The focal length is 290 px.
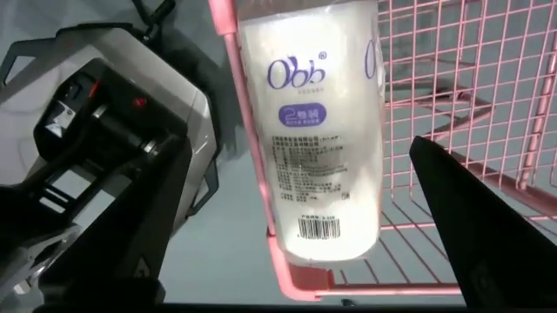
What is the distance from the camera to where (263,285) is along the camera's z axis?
120.8cm

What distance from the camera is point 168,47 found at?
845mm

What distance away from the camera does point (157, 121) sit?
722 mm

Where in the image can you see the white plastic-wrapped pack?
(318,129)

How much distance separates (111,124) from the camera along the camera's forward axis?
74.4cm

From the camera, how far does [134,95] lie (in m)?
0.697

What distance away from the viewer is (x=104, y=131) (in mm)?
755

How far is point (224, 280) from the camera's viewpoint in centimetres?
119.9

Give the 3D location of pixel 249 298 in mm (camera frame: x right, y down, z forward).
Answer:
(-121, 621, 1251)

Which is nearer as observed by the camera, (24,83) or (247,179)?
(24,83)

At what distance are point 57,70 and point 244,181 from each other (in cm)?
57.6

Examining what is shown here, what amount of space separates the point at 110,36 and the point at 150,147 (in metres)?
0.274

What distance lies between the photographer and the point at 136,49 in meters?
0.647

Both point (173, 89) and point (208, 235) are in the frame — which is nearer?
point (173, 89)

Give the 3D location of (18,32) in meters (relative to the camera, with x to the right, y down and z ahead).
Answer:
(-0.751, -0.362, 0.834)

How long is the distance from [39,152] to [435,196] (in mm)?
984

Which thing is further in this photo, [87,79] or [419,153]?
[87,79]

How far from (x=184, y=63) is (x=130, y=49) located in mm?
226
